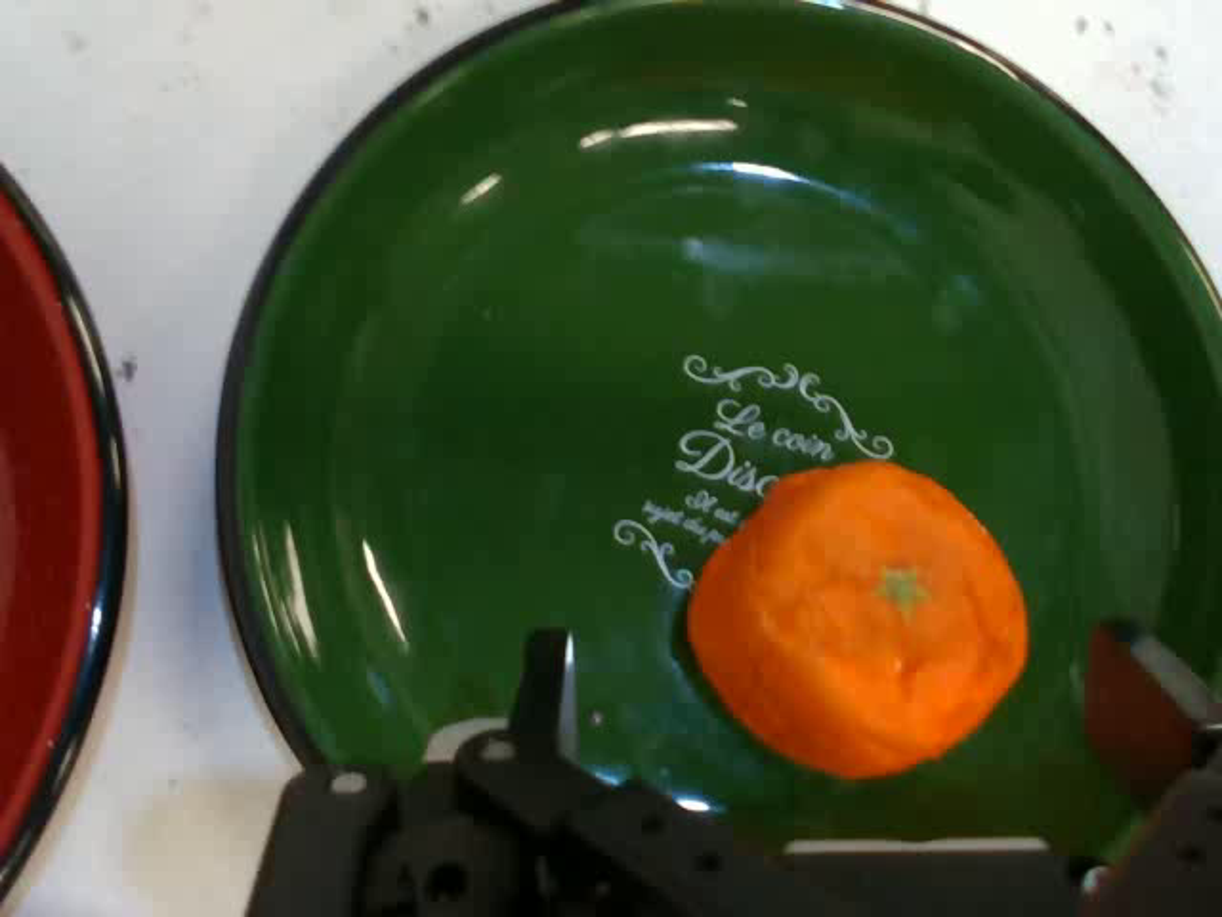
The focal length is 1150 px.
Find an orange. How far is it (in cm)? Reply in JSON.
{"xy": [858, 618], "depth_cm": 21.5}
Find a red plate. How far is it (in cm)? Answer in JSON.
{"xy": [37, 574], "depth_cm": 23.3}
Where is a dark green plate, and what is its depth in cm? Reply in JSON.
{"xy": [478, 383], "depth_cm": 26.6}
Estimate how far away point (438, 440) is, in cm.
26.1
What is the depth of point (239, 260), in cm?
27.3
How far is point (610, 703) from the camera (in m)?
0.253
